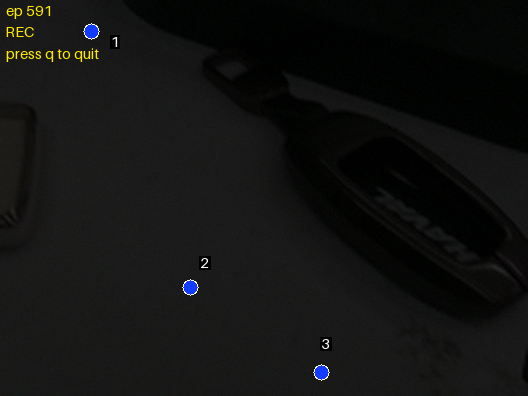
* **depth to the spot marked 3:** 16 cm
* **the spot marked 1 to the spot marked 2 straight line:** 16 cm
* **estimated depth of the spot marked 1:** 28 cm
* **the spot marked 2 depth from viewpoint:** 18 cm
